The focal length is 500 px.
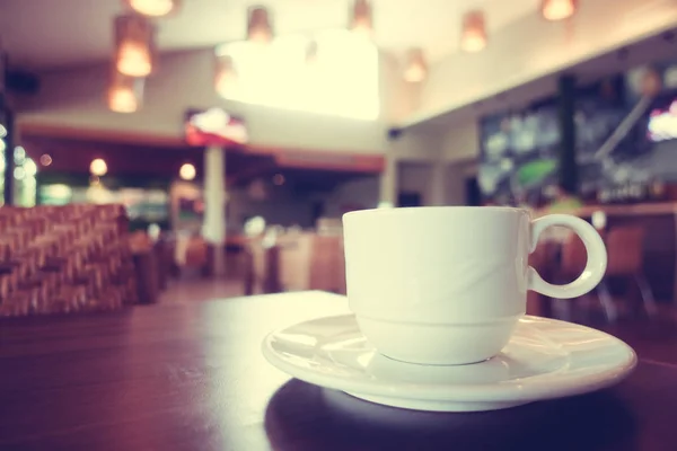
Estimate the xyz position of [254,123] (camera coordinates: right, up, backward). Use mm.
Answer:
(-1532, 1861, -9078)

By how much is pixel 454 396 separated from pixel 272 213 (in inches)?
529

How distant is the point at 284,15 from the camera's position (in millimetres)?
7637

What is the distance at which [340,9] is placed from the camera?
25.3 ft

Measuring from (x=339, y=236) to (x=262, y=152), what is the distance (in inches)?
197

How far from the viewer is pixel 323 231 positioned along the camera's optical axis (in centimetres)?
562

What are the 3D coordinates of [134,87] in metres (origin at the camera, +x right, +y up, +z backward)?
(-2.32, 1.58, -5.68)

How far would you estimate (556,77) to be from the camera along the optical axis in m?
6.41

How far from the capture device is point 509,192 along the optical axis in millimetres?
8266

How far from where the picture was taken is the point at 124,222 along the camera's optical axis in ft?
4.04

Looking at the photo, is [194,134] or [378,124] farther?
[378,124]

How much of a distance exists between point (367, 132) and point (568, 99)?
4.39m

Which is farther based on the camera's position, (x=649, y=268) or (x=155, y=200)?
(x=155, y=200)

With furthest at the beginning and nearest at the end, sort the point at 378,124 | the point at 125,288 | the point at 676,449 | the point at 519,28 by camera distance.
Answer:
1. the point at 378,124
2. the point at 519,28
3. the point at 125,288
4. the point at 676,449

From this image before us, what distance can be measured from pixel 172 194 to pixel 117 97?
6.62 meters

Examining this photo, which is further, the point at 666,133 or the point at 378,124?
the point at 378,124

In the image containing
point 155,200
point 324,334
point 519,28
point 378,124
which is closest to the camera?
point 324,334

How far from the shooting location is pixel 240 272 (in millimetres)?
9203

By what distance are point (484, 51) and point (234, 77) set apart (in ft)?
15.0

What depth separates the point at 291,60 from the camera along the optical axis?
30.7 feet

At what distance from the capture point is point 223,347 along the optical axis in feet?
1.88

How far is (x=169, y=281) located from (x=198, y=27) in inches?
161

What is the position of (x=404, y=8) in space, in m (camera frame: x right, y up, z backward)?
(1.00, 3.30, -7.57)
